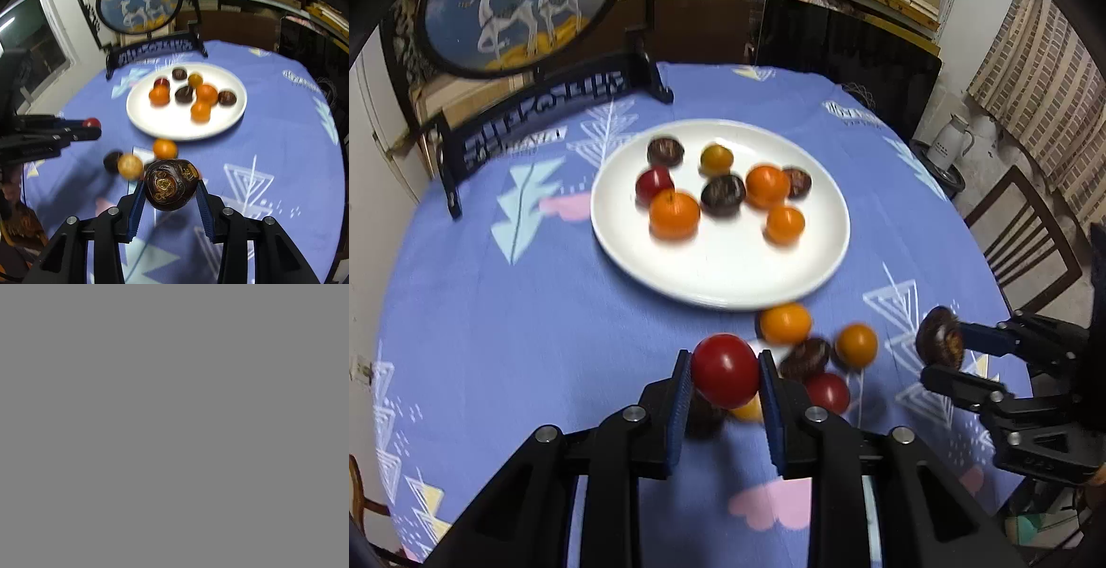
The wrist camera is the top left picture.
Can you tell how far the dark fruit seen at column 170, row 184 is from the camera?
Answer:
Somewhere near 104 millimeters.
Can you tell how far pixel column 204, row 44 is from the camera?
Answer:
Somewhere near 536 millimeters.
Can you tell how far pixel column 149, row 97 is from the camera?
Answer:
Somewhere near 297 millimeters.
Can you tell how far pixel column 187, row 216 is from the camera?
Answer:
Somewhere near 181 millimeters.
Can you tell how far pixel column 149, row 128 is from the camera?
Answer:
Somewhere near 259 millimeters.
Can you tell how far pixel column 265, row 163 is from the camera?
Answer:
Somewhere near 201 millimeters.
